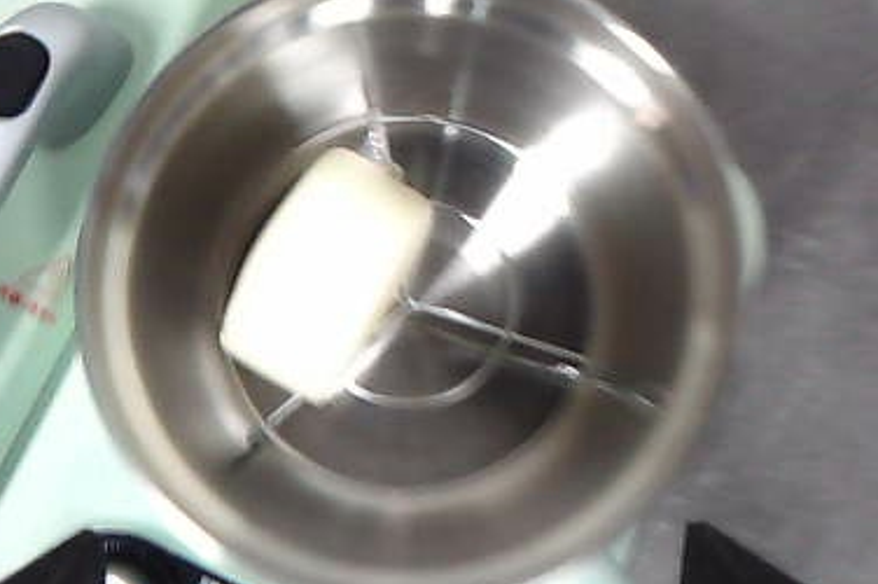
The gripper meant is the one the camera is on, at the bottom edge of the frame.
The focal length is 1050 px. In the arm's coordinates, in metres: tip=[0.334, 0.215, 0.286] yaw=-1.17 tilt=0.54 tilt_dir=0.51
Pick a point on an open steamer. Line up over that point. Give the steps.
Open steamer: pixel (409, 267)
Spot straight below the gripper: (425, 522)
Error right in the image ≈ -0.004 m
Error up in the image ≈ 0.064 m
Image right, in the arm's axes = (cos(yaw), sin(yaw)) = (cos(-1.17), sin(-1.17)) = (0.390, -0.921)
Image up, in the arm's axes = (-sin(yaw), cos(yaw)) = (0.921, 0.390)
Move = error right · image right + error up · image up = -0.004 · (0.390, -0.921) + 0.064 · (0.921, 0.390) = (0.057, 0.029) m
Goal = tip + move = (0.334, 0.215) + (0.057, 0.029) = (0.391, 0.244) m
Length of the move = √(0.057² + 0.029²) = 0.064 m
Lined up already (within 0.02 m)? 0.064 ≥ 0.02, so no
